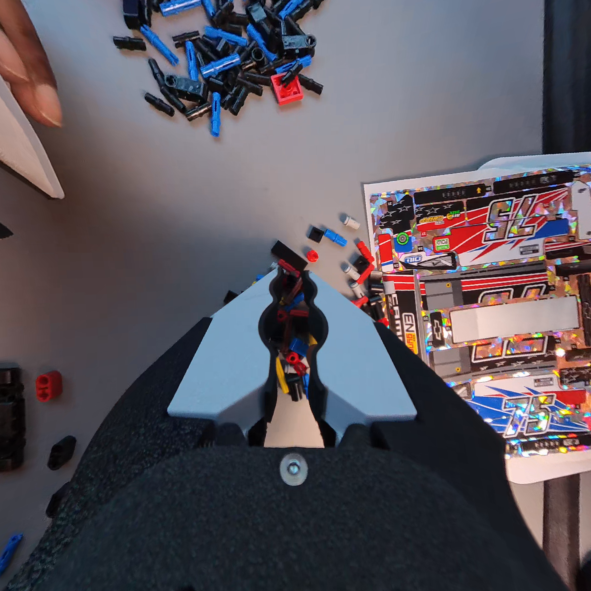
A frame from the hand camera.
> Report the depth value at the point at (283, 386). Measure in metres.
0.156
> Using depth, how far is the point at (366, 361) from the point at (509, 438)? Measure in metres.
0.174
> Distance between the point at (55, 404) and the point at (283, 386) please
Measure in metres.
0.135
